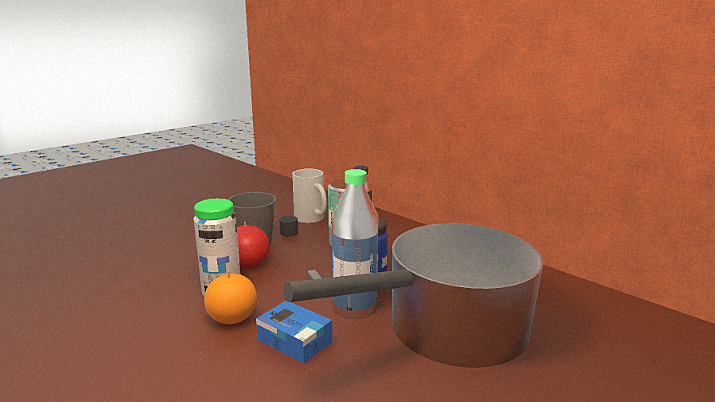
<question>how about the pot at pixel column 449, row 309, is it farther than 25 centimetres from the camera
(yes/no)</question>
<answer>yes</answer>
<question>What is the depth value of the box at pixel column 294, row 331? Use centimeters.</question>
<answer>65.0 centimetres</answer>
<question>Can you tell me whether the mug at pixel column 309, row 195 or the jar at pixel column 215, row 239 is closer to the camera?</question>
<answer>the jar</answer>
<question>The spot at pixel column 487, row 329: less than 30 centimetres from camera? (yes/no)</question>
<answer>no</answer>
<question>Tell me the distance between the camera and the spot at pixel column 467, row 107. Use centimeters.</question>
<answer>123.3 centimetres</answer>
<question>ok so the spot at pixel column 441, row 254 and the spot at pixel column 554, row 84, which one is further away from the camera in this shot</question>
<answer>the spot at pixel column 554, row 84</answer>
<question>From this vantage point, how far off is the spot at pixel column 218, row 228? Use centimeters.</question>
<answer>73.7 centimetres</answer>
